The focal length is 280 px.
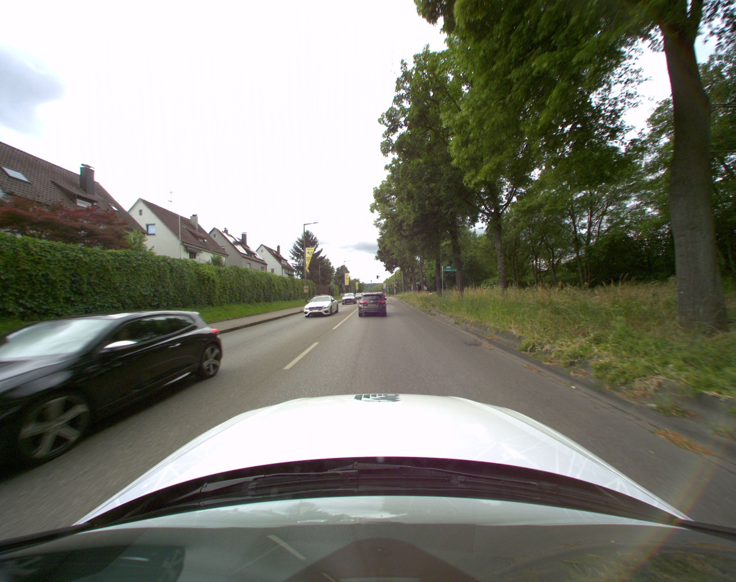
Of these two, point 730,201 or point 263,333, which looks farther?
point 730,201

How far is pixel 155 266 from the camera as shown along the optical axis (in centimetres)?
1438

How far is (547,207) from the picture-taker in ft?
20.0

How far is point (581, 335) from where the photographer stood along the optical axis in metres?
5.98

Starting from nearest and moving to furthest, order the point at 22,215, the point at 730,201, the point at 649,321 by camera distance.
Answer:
the point at 649,321, the point at 22,215, the point at 730,201

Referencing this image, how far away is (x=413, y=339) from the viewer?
878 cm

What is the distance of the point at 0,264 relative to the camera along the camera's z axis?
8467 mm

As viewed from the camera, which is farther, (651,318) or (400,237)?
(400,237)

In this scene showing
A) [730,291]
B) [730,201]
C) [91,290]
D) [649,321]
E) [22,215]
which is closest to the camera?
[649,321]

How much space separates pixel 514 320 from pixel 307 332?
24.6 ft

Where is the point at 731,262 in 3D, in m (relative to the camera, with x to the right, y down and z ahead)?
(24.09, -1.77, 18.49)

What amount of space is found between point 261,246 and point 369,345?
66.3 m

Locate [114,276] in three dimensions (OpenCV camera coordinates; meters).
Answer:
(-11.42, -0.57, 12.15)

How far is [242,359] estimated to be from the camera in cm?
677

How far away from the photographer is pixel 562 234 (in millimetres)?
28566

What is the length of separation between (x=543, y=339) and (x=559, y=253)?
1210 inches

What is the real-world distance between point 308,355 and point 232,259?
46274 mm

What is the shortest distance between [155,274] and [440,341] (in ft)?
49.2

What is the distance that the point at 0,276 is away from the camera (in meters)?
8.55

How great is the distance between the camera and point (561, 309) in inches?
308

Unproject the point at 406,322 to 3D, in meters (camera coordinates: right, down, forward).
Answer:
(1.60, 1.60, 13.31)

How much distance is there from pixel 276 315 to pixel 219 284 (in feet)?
15.1
